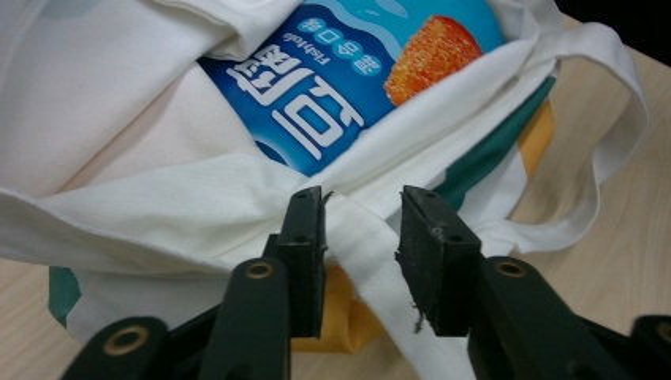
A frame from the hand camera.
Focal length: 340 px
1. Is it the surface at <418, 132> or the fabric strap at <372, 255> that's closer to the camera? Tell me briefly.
That would be the fabric strap at <372, 255>.
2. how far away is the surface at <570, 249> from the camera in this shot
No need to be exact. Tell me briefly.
Its depth is about 10 inches.
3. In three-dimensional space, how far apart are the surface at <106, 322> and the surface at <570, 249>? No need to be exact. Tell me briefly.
It's about 11 inches.
